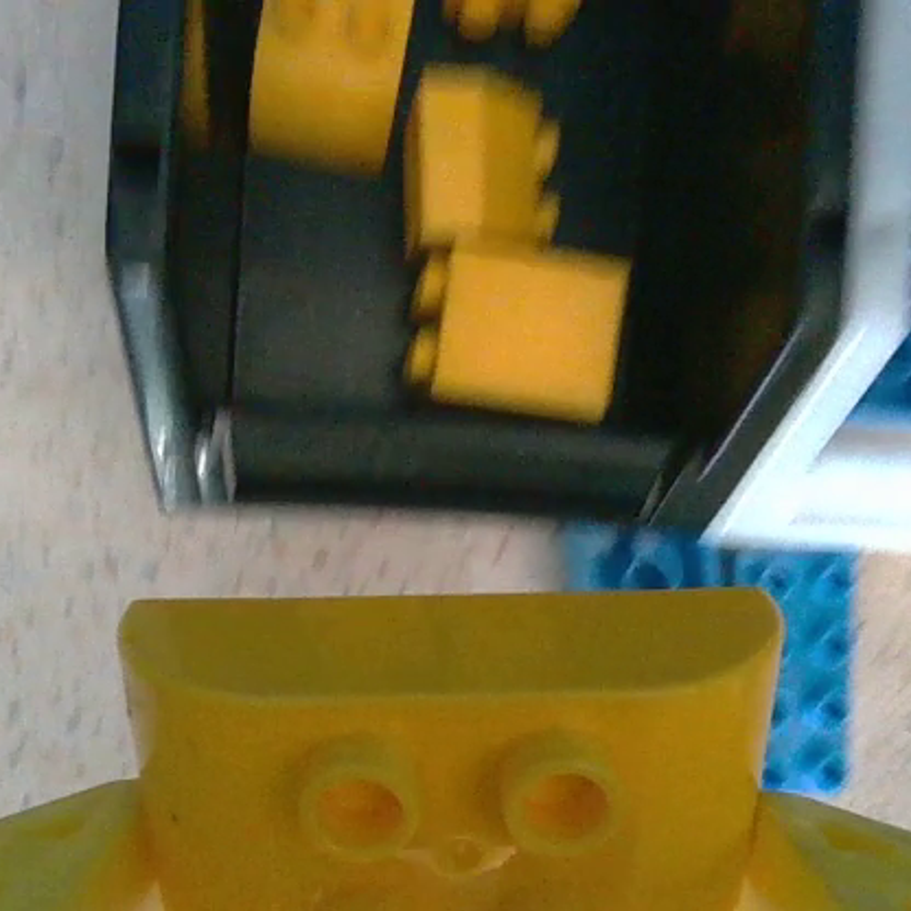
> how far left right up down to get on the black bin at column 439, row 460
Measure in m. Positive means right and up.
[-0.003, +0.005]
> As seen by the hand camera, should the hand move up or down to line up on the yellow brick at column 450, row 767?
up
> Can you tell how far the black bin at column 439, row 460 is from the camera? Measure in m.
0.175
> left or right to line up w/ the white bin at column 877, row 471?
right
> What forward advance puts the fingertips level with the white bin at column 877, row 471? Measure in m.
0.102
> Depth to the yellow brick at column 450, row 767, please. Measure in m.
0.072
